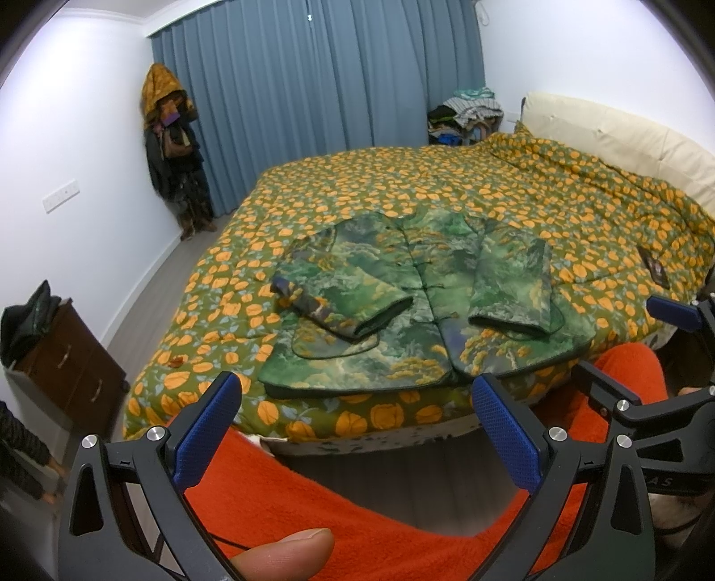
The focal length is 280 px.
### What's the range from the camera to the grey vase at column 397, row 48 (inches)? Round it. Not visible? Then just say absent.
absent

### Please estimate how far the surface at column 378, row 136 lies from the surface at column 377, row 466. Report lengths in inches. Round it.
103

### Estimate the true distance between the surface at column 430, row 161 and the bed at column 559, row 188. Report lengths in inches. Round it. Not visible? Then just say absent.
30

